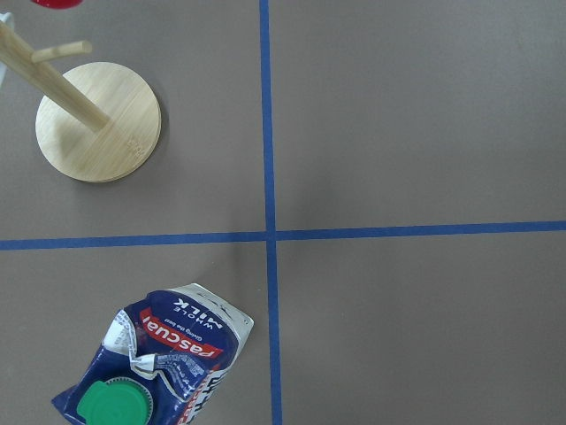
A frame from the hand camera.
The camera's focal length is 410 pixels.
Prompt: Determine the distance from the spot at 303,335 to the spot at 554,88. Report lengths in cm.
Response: 37.6

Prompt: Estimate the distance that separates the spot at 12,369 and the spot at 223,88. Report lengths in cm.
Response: 35.5

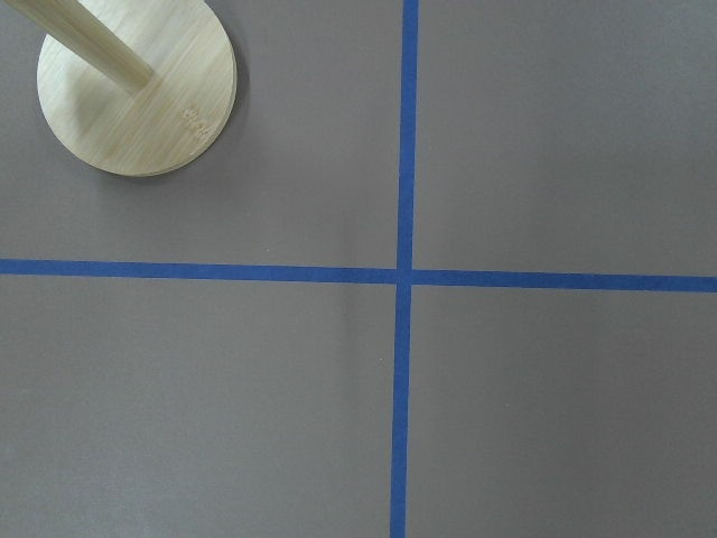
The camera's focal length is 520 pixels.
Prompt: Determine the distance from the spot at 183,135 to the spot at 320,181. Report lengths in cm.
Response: 9.2

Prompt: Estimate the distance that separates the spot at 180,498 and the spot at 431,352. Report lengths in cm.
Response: 19.2

